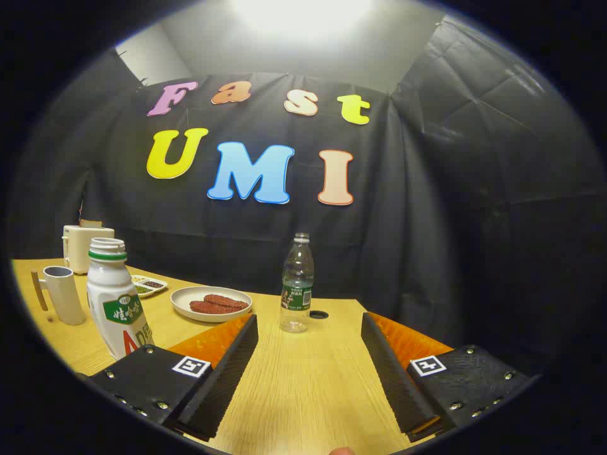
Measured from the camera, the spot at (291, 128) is 0.88 metres away.
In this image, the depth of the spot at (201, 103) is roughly 0.82 metres.
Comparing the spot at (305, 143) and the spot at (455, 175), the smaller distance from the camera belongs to the spot at (455, 175).
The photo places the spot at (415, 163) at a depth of 0.84 metres.
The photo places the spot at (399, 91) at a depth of 0.90 metres.
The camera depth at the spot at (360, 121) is 0.94 metres.
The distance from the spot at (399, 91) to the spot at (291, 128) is 0.76 metres.
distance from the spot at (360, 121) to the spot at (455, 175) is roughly 0.60 metres
